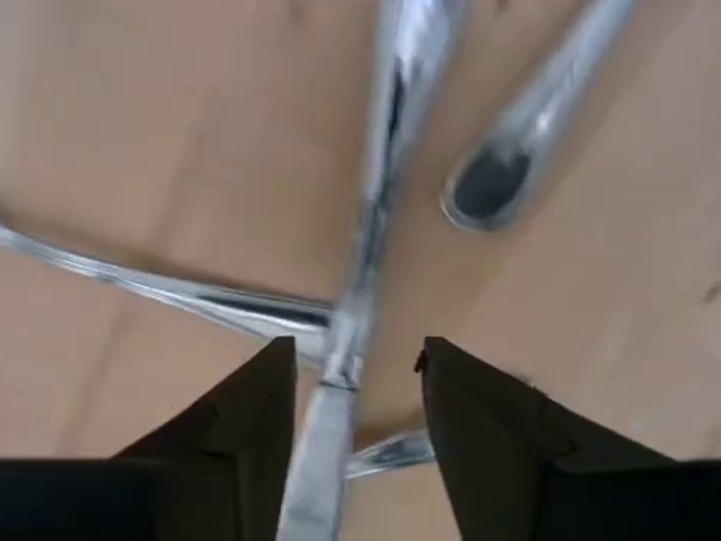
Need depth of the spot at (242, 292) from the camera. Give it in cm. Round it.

Its depth is about 15 centimeters.

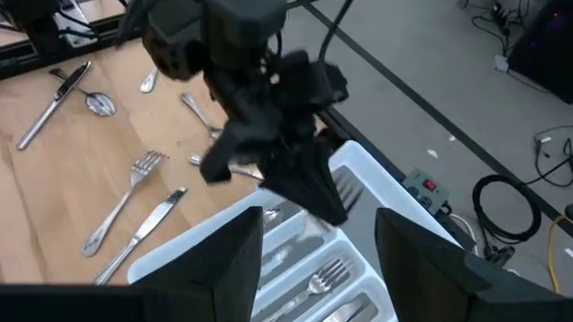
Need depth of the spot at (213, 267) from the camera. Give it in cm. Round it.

Its depth is about 6 centimeters.

